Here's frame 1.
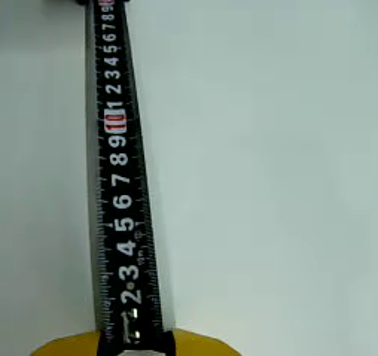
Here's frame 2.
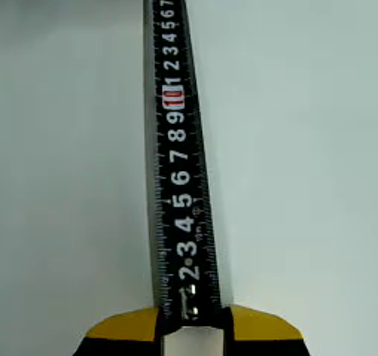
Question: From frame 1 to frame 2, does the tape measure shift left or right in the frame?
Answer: right

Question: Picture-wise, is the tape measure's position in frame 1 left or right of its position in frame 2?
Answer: left

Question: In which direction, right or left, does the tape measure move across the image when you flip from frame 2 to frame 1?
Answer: left

